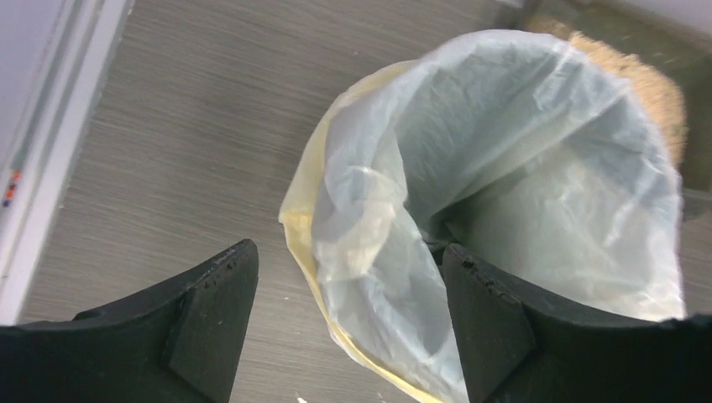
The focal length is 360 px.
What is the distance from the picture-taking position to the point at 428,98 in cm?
27.3

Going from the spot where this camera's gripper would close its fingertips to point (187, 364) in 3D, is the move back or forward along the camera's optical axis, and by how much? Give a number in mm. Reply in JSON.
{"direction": "back", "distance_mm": 64}

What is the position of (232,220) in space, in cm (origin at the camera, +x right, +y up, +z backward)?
(-15.0, -2.0, -43.8)

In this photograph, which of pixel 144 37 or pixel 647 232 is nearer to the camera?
pixel 647 232

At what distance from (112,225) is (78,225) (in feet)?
0.115

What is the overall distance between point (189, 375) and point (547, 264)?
0.258m

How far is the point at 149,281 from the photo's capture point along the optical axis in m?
0.416

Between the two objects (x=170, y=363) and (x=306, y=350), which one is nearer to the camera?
(x=170, y=363)

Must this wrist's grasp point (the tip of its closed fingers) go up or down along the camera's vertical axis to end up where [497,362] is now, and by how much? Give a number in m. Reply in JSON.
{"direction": "down", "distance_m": 0.022}

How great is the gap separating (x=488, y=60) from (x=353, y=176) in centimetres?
12.3

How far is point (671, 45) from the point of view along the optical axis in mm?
538

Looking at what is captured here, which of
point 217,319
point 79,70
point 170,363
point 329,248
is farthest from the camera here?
point 79,70

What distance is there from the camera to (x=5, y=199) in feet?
1.363

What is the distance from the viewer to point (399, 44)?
0.493 metres

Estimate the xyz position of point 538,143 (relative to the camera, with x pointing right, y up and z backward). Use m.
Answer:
(0.141, 0.046, -0.278)

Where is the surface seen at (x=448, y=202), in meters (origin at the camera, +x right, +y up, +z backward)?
(0.108, 0.001, -0.420)

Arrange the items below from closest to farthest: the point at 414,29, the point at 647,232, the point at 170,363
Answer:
the point at 170,363 → the point at 647,232 → the point at 414,29

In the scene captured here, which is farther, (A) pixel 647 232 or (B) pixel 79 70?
(B) pixel 79 70

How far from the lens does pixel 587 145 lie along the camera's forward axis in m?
0.264

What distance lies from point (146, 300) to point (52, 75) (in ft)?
1.593

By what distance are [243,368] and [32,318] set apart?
0.234 m

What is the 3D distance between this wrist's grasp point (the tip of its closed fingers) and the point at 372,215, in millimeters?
52

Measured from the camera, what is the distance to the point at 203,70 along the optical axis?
440 millimetres

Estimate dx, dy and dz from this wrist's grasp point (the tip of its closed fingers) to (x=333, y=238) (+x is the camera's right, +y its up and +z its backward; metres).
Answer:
(-0.010, -0.001, -0.054)

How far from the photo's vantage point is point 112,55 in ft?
1.393

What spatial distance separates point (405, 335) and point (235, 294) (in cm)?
11.6

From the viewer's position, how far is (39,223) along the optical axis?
0.404m
